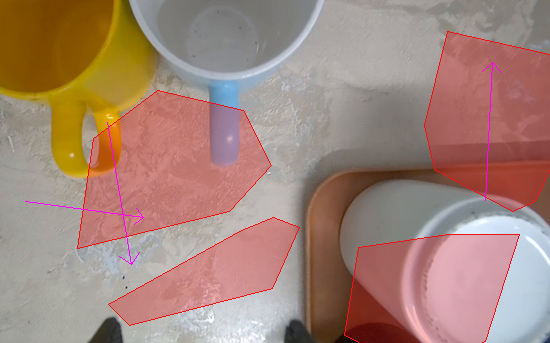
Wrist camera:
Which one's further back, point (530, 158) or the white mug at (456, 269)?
Point (530, 158) is farther.
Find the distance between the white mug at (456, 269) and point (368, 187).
Close to 8.2 cm.
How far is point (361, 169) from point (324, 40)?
Straight line: 9.3 cm.
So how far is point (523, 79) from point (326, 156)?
Straight line: 15.2 cm.
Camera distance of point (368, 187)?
It's about 24.2 cm away.
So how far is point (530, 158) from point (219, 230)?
Estimated: 23.7 cm.
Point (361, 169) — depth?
I'd say 23.2 cm.
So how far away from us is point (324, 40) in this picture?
Its depth is about 23.5 cm.
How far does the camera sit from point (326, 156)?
Around 24.2 cm.
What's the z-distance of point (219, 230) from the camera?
I'd estimate 23.2 cm.
